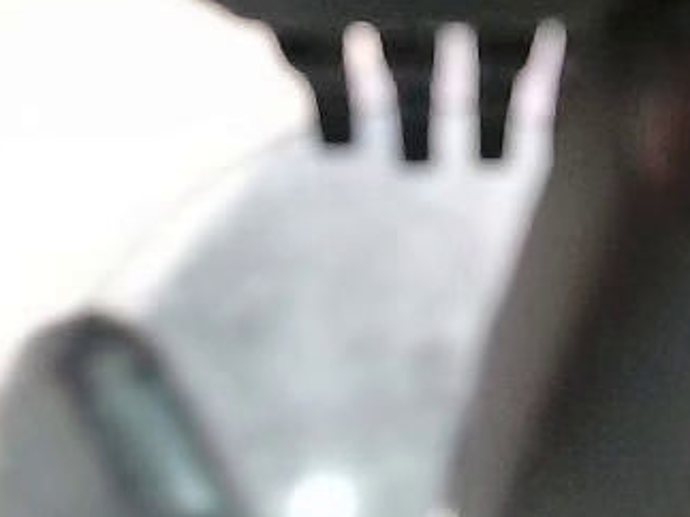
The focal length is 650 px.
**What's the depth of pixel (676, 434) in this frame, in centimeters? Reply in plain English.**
In this image, the depth of pixel (676, 434) is roughly 6 cm.

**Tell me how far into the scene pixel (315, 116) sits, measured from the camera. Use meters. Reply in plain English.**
Measured from the camera, pixel (315, 116) is 0.14 m away.

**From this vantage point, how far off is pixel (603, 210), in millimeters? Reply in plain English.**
The range from the camera to pixel (603, 210) is 59 mm.

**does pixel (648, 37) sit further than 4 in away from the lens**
No.

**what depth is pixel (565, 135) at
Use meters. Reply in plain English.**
Pixel (565, 135) has a depth from the camera of 0.07 m.

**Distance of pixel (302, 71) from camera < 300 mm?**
Yes.

